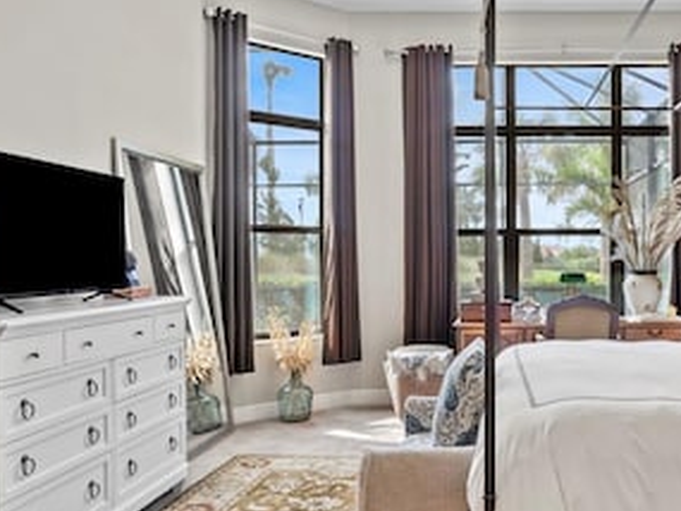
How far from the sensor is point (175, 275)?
15.3ft

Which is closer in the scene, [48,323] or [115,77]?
[48,323]

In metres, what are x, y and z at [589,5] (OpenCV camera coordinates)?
(1.88, -1.90, 5.41)

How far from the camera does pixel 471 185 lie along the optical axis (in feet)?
19.0

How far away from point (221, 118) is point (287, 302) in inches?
54.8

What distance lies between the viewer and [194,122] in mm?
5136

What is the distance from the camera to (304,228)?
5773 mm

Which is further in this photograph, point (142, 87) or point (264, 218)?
point (264, 218)

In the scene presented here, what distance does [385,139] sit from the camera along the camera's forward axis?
19.1 feet

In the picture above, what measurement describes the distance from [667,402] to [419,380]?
310 centimetres

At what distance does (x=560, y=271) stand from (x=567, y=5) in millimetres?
2031

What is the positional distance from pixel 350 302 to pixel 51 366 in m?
3.07

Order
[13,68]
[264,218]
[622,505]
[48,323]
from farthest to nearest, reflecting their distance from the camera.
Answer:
[264,218] > [13,68] > [48,323] > [622,505]

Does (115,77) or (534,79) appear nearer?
(115,77)

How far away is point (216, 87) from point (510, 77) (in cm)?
217

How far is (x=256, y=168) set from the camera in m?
5.66

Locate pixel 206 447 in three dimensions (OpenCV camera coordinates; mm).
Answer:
(-752, 1143, 4725)

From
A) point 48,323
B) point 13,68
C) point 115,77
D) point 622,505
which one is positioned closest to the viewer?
point 622,505

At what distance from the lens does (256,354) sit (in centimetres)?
552

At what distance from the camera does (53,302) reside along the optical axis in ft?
11.7

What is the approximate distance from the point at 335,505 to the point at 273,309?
2315 millimetres

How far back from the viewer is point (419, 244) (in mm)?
5675

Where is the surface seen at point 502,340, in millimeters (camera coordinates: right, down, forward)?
(1124, 585, 5044)
